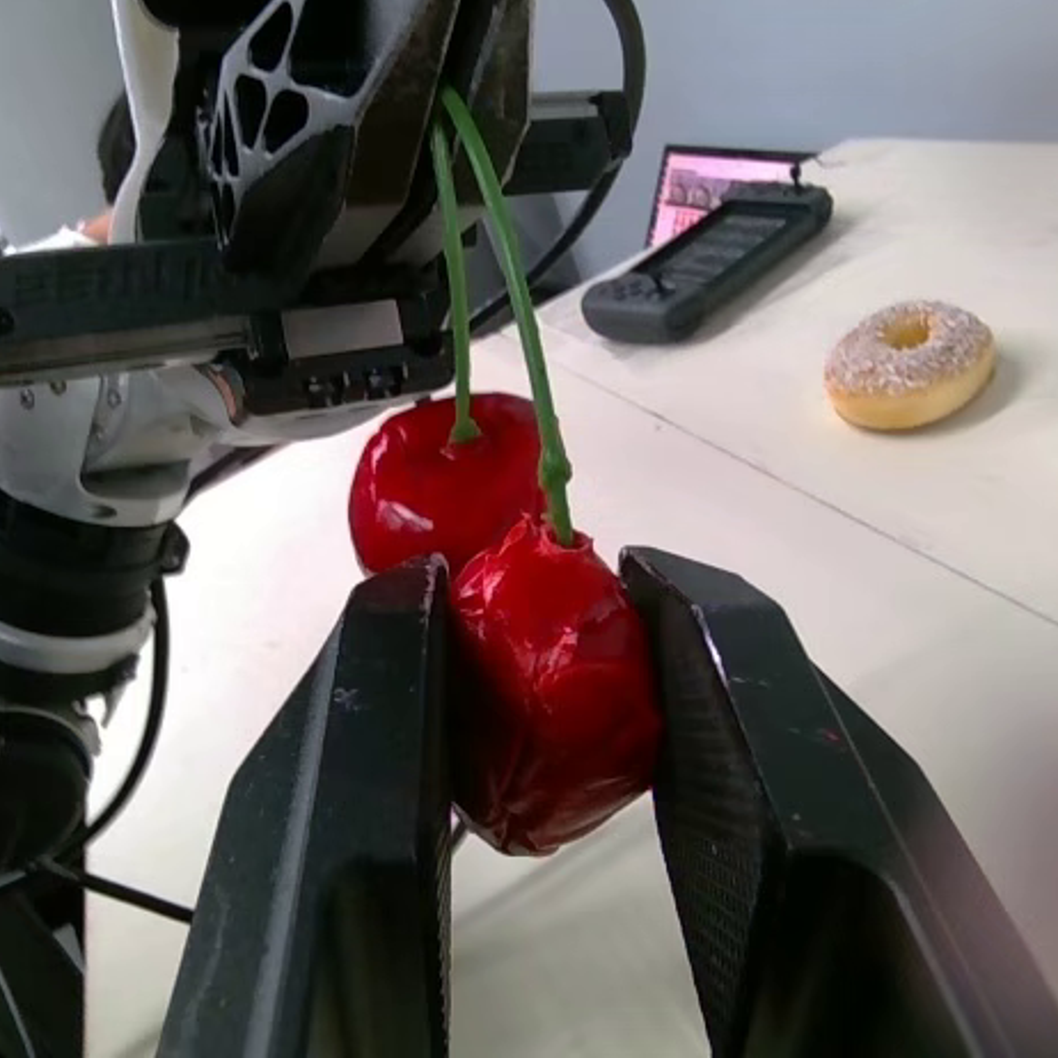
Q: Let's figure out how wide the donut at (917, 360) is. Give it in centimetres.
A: 8.0 cm.
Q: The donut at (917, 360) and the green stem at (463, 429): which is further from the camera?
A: The donut.
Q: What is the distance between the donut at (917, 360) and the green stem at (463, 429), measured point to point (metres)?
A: 0.394 m.
